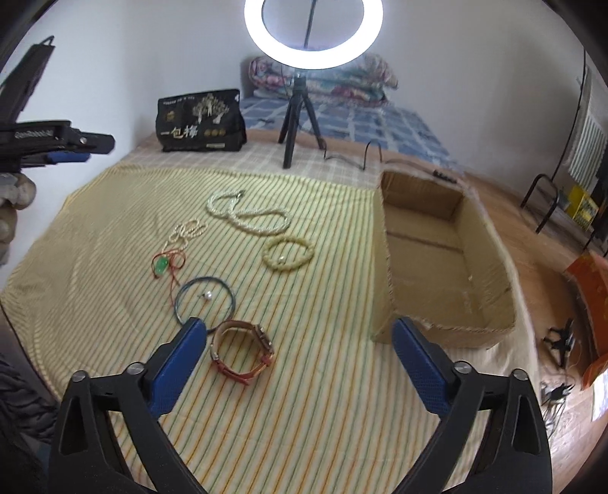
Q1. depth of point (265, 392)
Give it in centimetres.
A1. About 18.0 cm.

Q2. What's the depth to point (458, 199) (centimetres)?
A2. Around 32.9 cm.

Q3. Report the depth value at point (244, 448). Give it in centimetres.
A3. That's 14.3 cm.

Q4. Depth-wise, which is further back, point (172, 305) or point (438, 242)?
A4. The more distant is point (438, 242).

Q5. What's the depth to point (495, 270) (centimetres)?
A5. Its depth is about 22.8 cm.

